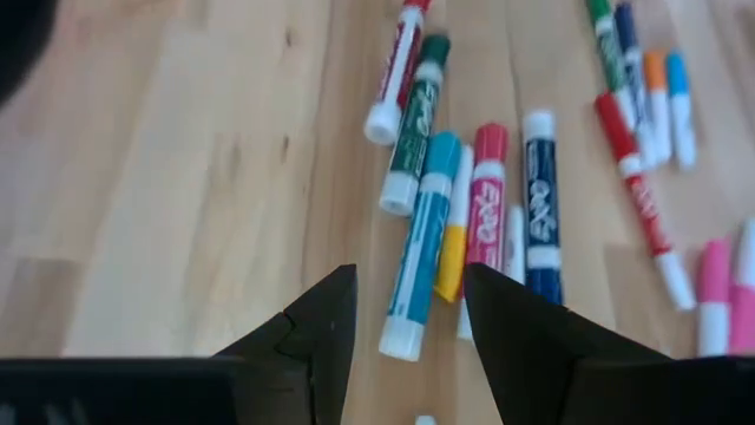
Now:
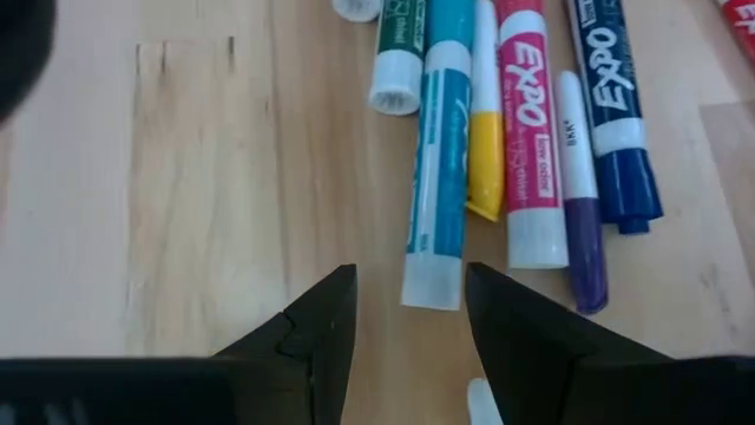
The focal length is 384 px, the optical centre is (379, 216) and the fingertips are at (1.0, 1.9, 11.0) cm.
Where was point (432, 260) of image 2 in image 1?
[404, 322]
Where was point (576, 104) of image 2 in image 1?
[518, 229]
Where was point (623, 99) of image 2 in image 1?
[548, 233]
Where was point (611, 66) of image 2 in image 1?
[543, 209]
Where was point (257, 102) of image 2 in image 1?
[297, 185]
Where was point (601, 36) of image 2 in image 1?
[539, 188]
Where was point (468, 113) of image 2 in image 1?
[445, 225]
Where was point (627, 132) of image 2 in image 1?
[548, 256]
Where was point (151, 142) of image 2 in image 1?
[216, 203]
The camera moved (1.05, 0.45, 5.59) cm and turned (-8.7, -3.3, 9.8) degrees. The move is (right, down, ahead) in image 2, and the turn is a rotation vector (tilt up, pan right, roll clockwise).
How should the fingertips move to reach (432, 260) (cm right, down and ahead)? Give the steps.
Same point in image 1: (404, 322)
Lens distortion: small
Corrected for the turn = (404, 322) rotated by (8.7, 3.3, -9.8) degrees = (438, 255)
Parallax in x = 438 - 432 = 6 px, too small to triangulate
Depth by eye ≈ 11.8 cm
Right of the camera = (x - centre x) × depth / focal length = (432 - 379) × 11.8 / 384 = 1.6 cm
Down from the camera = (y - centre y) × depth / focal length = (260 - 216) × 11.8 / 384 = 1.4 cm
Offset = (right, down, depth) - fingertips = (1.6, 1.4, 11.8) - (1.0, 1.9, 11.0) = (0.6, -0.5, 0.8) cm
Would closing now pinch that exact spot? maybe
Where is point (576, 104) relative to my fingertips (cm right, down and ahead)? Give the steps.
Same point in image 1: (518, 229)
Lens distortion: small
Corrected for the turn = (518, 229) rotated by (8.7, 3.3, -9.8) degrees = (540, 144)
Parallax in y = 144 - 104 = 40 px
Pixels from centre = 144 - 216 = -72 px
Depth = (focal length × move down - pixels from centre × move ahead) / parallax = (384 × 0.45 - (-72) × 5.59) / 40 = (172.8 - (-402.48)) / 40 = 575.28 / 40 = 14.4 cm
Right of the camera = (x - centre x) × depth / focal length = (576 - 379) × 14.4 / 384 = 7.4 cm
Down from the camera = (y - centre y) × depth / focal length = (104 - 216) × 14.4 / 384 = -4.2 cm
Offset = (right, down, depth) - fingertips = (7.4, -4.2, 14.4) - (1.0, 1.9, 11.0) = (6.4, -6.1, 3.4) cm
Would closing now pinch that exact spot? no
